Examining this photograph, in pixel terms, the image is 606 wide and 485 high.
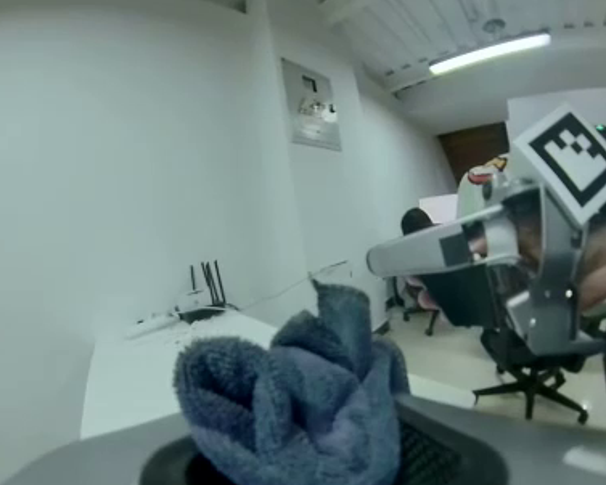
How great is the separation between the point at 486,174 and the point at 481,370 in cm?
116.2

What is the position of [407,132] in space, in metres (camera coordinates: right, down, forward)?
(1.390, -1.517, 3.042)

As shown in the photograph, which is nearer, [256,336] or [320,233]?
[256,336]

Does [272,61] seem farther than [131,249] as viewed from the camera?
Yes

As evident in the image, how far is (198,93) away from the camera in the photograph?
3.948ft

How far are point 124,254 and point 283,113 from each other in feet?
3.602

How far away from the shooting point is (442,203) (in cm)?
223.9

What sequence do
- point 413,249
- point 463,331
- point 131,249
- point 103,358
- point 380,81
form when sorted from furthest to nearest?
point 380,81 > point 463,331 > point 131,249 > point 103,358 > point 413,249

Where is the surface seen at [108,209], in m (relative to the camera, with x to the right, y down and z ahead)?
(-0.844, -0.164, 0.905)

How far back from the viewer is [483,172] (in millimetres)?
726

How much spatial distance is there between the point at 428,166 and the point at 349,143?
234.4 cm

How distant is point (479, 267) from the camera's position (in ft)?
0.441

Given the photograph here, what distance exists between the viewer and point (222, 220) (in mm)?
1279

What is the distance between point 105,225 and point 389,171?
251.0cm

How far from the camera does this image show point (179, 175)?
113.5 cm

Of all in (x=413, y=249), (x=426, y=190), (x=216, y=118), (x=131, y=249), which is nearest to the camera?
(x=413, y=249)

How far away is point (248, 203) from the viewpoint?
138.8 cm

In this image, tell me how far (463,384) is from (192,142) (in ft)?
6.498

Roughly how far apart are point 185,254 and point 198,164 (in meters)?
0.472

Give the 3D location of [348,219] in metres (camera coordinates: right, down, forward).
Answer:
(0.306, -0.162, 1.648)

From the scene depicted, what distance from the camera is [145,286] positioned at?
988mm

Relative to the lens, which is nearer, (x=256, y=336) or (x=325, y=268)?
(x=256, y=336)

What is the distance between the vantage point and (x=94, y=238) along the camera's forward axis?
0.855 metres
